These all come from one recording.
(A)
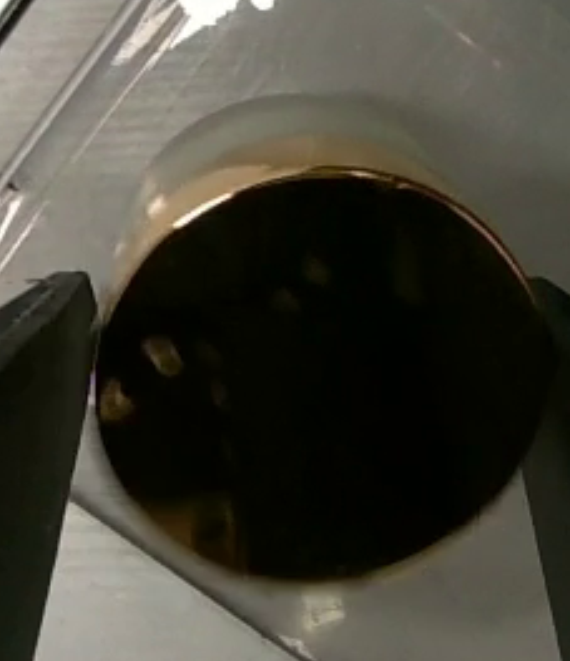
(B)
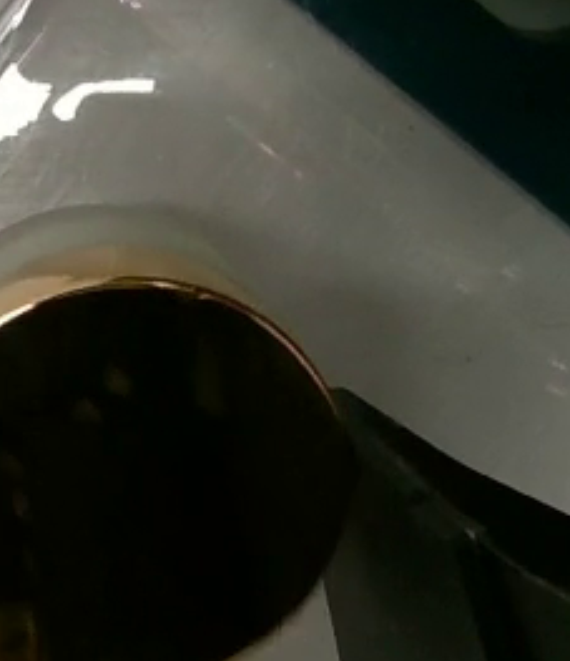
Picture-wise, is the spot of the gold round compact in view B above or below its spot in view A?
below
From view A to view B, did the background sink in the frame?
yes
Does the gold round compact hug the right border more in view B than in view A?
no
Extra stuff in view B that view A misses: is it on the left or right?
right
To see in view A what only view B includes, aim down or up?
up
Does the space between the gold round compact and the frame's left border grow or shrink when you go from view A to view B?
shrink
